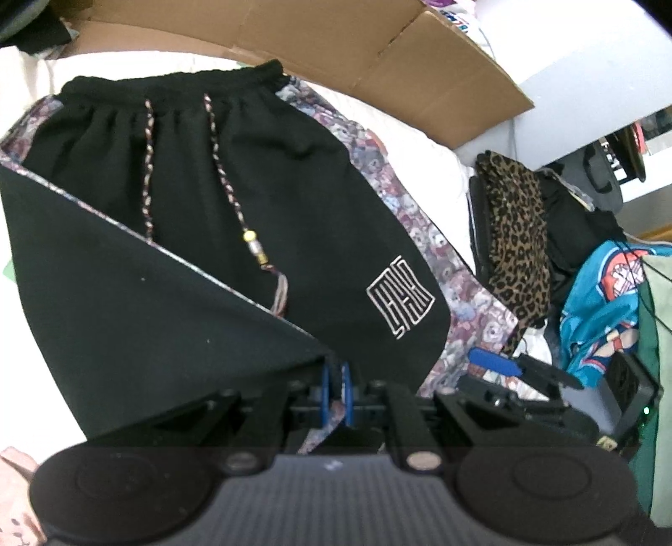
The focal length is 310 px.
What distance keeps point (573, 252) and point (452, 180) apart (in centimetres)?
38.4

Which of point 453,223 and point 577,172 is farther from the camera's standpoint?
point 577,172

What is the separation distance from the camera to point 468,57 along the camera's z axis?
0.325 metres

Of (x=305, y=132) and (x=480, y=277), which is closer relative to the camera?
(x=305, y=132)

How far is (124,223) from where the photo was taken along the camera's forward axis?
0.720 feet

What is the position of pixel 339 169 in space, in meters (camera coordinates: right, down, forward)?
(0.009, -0.144, 0.343)

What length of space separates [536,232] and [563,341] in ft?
0.888

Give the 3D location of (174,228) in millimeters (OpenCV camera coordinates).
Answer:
(-137, -56, 243)

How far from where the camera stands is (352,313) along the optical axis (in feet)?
1.047

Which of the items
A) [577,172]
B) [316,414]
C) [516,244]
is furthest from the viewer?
[577,172]

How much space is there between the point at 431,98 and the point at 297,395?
521 mm

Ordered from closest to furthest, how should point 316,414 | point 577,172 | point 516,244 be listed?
point 316,414 < point 516,244 < point 577,172

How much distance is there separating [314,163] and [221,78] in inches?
6.12

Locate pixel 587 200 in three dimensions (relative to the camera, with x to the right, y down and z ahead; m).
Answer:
(0.723, -0.260, 0.620)

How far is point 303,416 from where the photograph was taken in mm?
94

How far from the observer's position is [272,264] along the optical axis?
0.937 ft

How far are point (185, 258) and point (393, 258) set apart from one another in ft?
0.755

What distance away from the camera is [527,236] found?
45.7 cm

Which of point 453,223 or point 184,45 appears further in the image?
point 453,223

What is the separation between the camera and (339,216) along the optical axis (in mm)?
334

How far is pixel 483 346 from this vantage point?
40.6 cm

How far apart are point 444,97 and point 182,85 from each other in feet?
1.313

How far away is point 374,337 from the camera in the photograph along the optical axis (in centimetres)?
33.1
